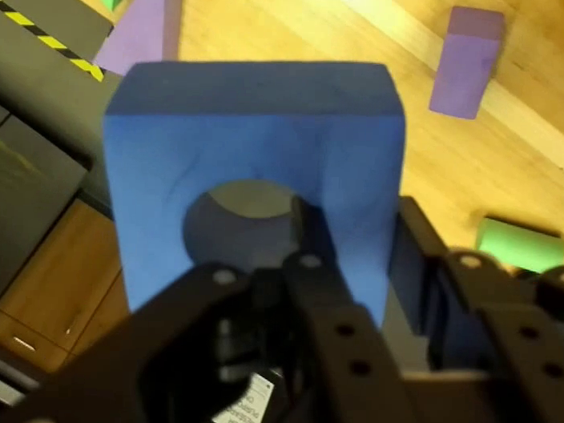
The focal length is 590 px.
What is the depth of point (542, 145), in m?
0.505
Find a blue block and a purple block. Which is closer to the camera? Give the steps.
Blue block: pixel (213, 123), depth ≈ 14.5 cm
Purple block: pixel (473, 42), depth ≈ 41.6 cm
Comparison: 14.5 < 41.6
Closer to the camera: blue block
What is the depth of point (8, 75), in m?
2.332
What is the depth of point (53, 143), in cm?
255.3
